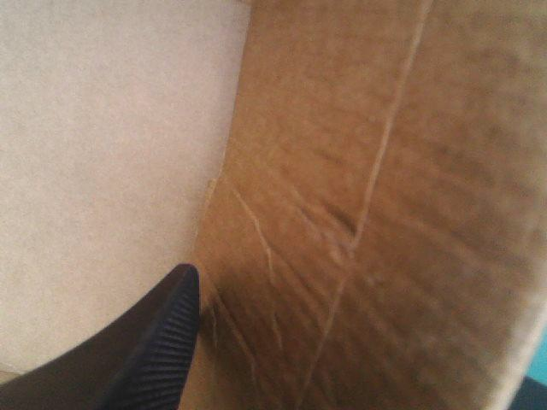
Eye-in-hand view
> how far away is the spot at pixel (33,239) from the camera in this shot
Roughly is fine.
16 cm.
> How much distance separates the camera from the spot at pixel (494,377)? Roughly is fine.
6 cm.
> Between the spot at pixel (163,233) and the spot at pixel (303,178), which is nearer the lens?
The spot at pixel (303,178).
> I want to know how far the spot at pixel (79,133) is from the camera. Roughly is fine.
15 cm.
